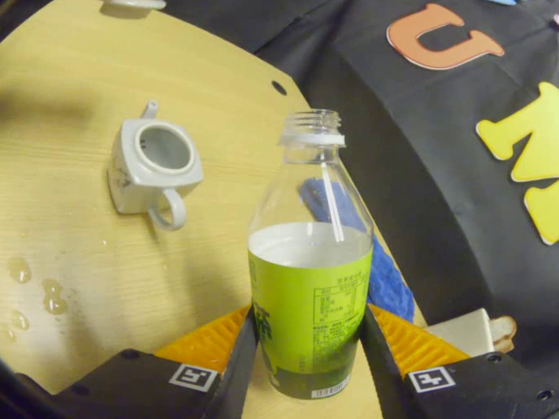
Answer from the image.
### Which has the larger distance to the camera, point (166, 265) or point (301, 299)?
point (166, 265)

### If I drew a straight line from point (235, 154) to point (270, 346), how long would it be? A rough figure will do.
~31 centimetres

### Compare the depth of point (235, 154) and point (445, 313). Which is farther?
point (445, 313)

